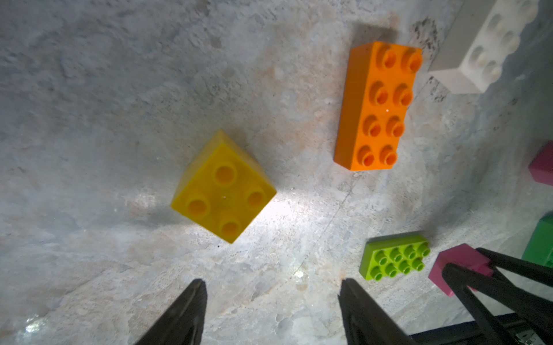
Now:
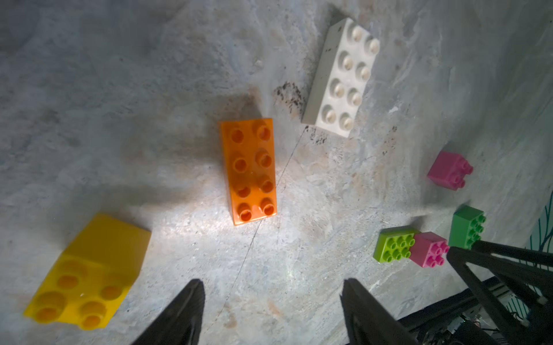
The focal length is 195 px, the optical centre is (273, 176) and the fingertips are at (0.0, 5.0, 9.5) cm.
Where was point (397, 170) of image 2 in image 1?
[501, 153]
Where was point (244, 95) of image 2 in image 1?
[383, 24]
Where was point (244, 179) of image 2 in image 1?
[378, 116]
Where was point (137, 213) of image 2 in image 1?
[251, 139]
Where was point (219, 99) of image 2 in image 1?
[359, 24]
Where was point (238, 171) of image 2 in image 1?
[378, 104]
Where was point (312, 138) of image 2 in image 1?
[433, 93]
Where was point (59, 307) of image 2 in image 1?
[209, 203]
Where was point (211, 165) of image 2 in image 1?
[331, 101]
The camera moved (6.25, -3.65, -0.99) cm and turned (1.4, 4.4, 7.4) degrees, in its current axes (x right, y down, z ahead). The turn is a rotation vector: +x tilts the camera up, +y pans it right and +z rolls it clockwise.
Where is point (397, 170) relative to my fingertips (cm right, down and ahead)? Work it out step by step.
In image 1: (501, 153)
Lens distortion: small
Corrected for the turn = (501, 153) rotated by (-1.4, -4.4, -7.4) degrees = (464, 134)
Disparity in x = 464 - 397 = 67 px
Pixels from centre = 464 - 273 = 191 px
Depth = (focal length * move right - pixels from centre * move ahead) / disparity = (195 * 6.25 - 191 * (-0.99)) / 67 = (1218.75 - (-189.09)) / 67 = 1407.84 / 67 = 21.0 cm
Right of the camera: about 13.5 cm
Down from the camera: about -0.6 cm
From the fingertips = (right, down, depth) - fingertips = (13.5, -0.6, 21.0) - (0.0, 5.0, 9.5) = (13.5, -5.6, 11.5) cm
Between the fingers? no
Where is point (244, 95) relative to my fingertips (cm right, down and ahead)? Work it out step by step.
In image 1: (383, 24)
Lens distortion: small
Corrected for the turn = (383, 24) rotated by (-1.4, -4.4, -7.4) degrees = (344, 25)
Disparity in x = 344 - 244 = 100 px
Pixels from centre = 344 - 273 = 71 px
Depth = (focal length * move right - pixels from centre * move ahead) / disparity = (195 * 6.25 - 71 * (-0.99)) / 100 = (1218.75 - (-70.29)) / 100 = 1289.04 / 100 = 12.9 cm
Right of the camera: about -1.9 cm
Down from the camera: about -5.0 cm
From the fingertips = (right, down, depth) - fingertips = (-1.9, -5.0, 12.9) - (0.0, 5.0, 9.5) = (-1.9, -10.0, 3.4) cm
Between the fingers? no
